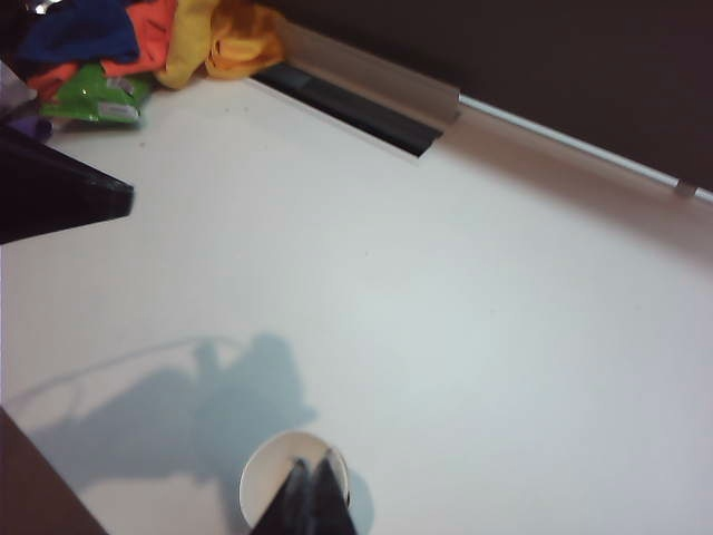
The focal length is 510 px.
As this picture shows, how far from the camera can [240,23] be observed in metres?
0.889

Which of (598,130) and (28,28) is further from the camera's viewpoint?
(28,28)

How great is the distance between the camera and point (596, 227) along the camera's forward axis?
63.7 centimetres

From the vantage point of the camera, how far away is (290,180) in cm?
71.7

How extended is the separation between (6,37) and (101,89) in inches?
7.80

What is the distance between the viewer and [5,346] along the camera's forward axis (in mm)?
573

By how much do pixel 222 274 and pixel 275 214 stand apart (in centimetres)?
11.2

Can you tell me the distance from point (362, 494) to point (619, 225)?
0.449 meters

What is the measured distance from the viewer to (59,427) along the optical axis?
1.679 feet

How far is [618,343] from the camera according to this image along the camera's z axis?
539 millimetres

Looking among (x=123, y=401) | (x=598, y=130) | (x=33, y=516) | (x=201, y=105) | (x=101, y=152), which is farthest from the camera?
(x=201, y=105)

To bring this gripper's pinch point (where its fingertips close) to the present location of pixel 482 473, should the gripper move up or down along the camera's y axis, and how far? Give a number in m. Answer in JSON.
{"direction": "down", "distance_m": 0.153}

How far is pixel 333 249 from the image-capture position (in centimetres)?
63.7

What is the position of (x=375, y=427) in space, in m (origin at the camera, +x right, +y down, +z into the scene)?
(0.013, 0.158, 0.497)

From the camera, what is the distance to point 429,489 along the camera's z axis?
46.0 centimetres

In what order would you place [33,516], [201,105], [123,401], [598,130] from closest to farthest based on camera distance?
[33,516]
[123,401]
[598,130]
[201,105]

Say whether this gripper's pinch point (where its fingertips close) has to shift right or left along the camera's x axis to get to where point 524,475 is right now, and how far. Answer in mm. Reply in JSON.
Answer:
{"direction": "right", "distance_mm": 156}

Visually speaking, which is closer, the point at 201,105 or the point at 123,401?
the point at 123,401

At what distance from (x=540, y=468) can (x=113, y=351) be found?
45.8 centimetres

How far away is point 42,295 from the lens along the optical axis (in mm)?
613

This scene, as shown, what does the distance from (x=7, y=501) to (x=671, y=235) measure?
2.530ft

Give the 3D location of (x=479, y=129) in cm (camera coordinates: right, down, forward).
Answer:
(17.5, -20.5, 76.3)

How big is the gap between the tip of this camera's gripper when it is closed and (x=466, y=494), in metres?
0.410

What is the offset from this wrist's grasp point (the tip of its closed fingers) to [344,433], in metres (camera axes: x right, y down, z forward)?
(-0.009, 0.126, 0.398)

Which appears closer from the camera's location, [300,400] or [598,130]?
[300,400]

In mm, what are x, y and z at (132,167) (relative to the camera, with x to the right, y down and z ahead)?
(-339, -144, 748)

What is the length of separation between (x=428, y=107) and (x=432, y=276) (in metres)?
0.313
